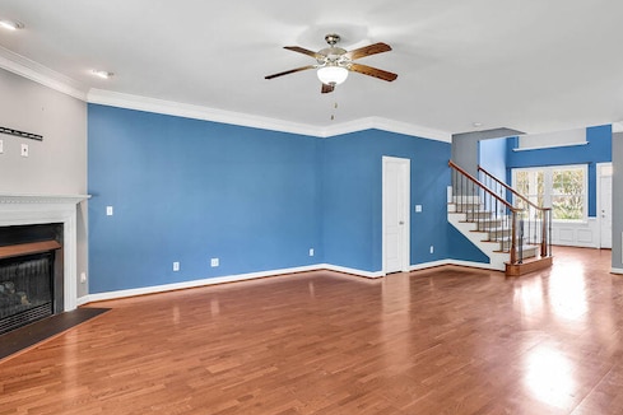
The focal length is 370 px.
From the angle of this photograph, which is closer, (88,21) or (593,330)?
(88,21)

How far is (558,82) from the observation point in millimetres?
4493

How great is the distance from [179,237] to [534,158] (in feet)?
34.0

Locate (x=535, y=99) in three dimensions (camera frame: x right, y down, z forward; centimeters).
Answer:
(315, -151, 529)

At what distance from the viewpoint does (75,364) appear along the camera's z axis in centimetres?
296

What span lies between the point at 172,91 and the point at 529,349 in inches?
191

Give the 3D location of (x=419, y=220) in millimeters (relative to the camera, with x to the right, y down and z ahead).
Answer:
(2080, 259, 7193)

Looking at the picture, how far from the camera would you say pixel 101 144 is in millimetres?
4821

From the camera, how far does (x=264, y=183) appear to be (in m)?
6.33

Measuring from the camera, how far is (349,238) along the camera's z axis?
6700 mm

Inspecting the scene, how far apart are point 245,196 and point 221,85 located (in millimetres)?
2018

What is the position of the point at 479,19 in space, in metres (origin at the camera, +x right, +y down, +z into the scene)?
(1.33, -1.48, 2.97)

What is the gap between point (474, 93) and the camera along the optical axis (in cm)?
499

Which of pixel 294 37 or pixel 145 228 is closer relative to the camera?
pixel 294 37

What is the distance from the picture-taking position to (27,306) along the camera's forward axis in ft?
12.7

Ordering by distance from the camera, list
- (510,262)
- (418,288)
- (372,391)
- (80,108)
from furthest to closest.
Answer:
(510,262) → (418,288) → (80,108) → (372,391)

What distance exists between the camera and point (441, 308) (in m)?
4.59

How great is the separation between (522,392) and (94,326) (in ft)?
12.9

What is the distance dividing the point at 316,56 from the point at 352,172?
11.9 feet

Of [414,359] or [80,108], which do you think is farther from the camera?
[80,108]

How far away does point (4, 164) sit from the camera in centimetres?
363

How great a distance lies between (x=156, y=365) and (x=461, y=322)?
308cm

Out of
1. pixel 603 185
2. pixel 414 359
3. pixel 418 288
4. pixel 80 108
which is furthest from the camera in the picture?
pixel 603 185
